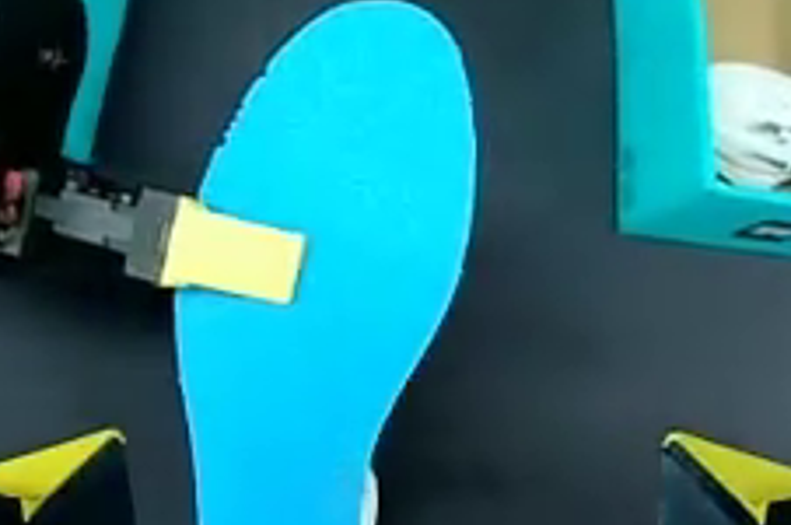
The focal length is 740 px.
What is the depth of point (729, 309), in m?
0.578
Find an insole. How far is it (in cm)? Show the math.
Location: (323, 334)
Endpoints: (176, 307), (412, 375)
Apparent size = sqrt((412 - 176)**2 + (375 - 307)**2) = 246 px
Physical size ~ 7.8 cm
Depth = focal length * physical size / apparent size = 740 * 7.8 / 246 = 23.5 cm
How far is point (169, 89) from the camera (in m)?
0.549
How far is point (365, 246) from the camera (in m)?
0.228
